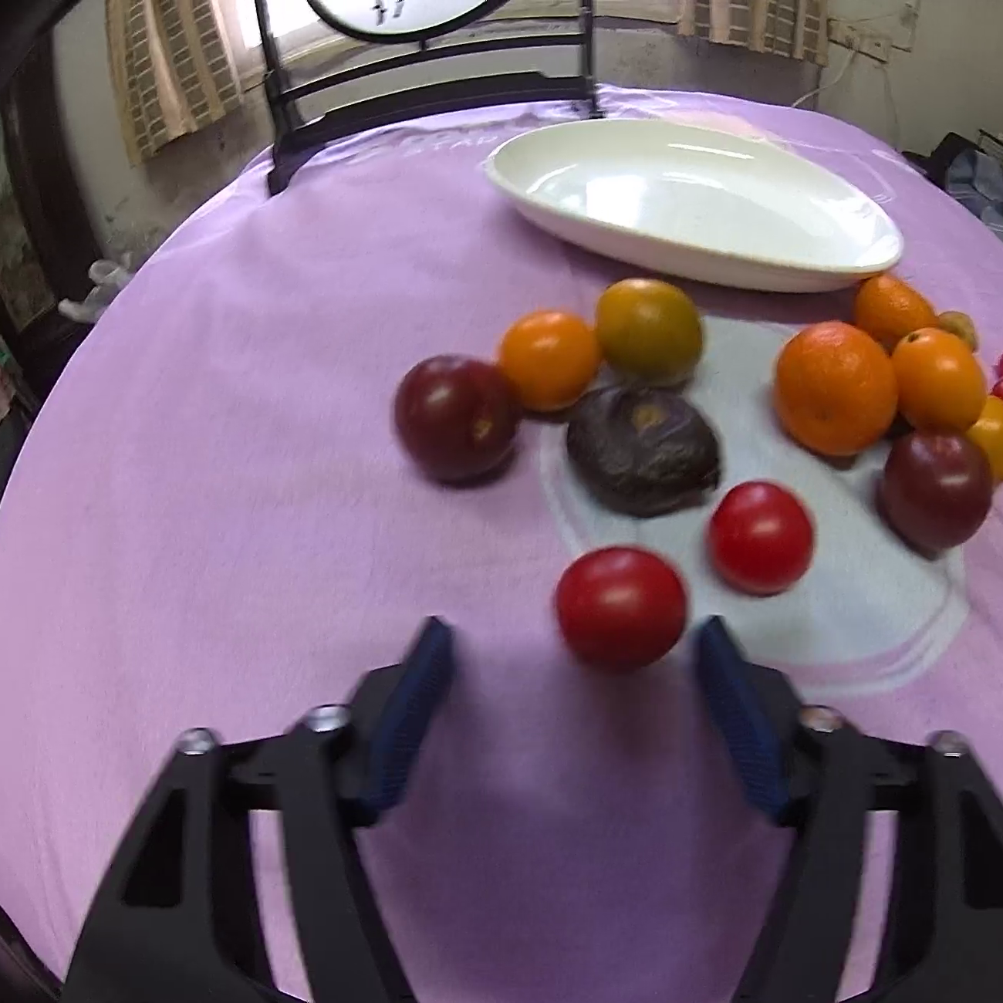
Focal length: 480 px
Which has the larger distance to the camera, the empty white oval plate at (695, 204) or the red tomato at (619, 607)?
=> the empty white oval plate
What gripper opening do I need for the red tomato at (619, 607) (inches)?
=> 1.2 in
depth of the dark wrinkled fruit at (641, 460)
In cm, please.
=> 12.9 cm
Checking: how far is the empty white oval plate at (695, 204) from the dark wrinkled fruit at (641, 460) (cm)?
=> 22.1 cm
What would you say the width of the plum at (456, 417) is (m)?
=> 0.038 m
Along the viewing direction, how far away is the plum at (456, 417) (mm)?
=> 127 mm
